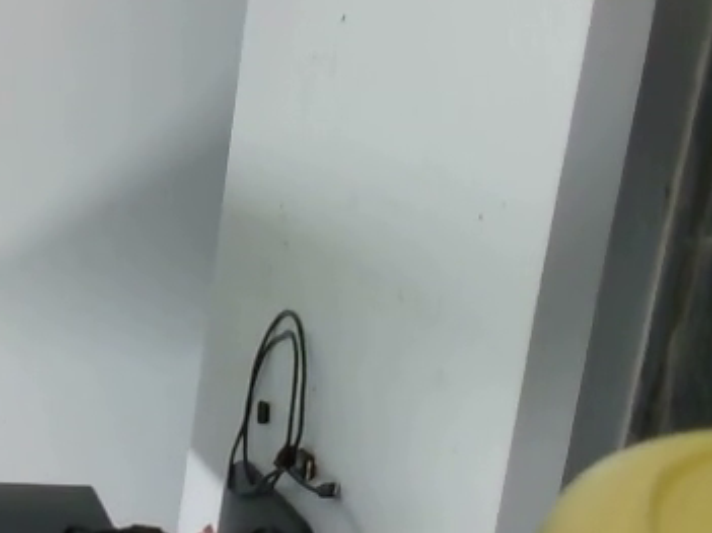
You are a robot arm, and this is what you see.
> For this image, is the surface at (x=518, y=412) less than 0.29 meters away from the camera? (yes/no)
No.
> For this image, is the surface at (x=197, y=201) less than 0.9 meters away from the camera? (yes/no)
No.
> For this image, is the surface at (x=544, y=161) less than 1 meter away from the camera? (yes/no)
Yes.
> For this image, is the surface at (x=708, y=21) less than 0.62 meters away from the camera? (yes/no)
No.
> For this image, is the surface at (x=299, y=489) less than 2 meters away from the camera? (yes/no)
Yes.
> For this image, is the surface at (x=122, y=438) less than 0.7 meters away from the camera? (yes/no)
No.
